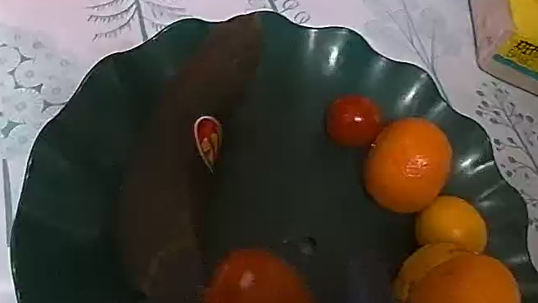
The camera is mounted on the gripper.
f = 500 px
1. For my lab report, what is the width of the red tomato near (353, 119)?
around 28 millimeters
2. Could you estimate how far the dark green scalloped plate is from the camera?
around 235 millimeters
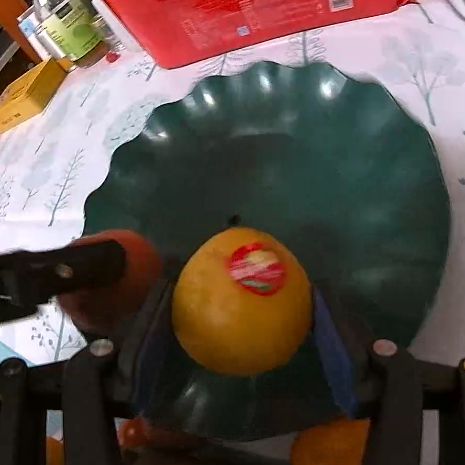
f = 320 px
3. For my lab report, what is the width of the orange near (243, 294)?
around 48 millimeters
4. Could you estimate how far the red sticker near (257, 270) is from the camera?
around 98 millimeters
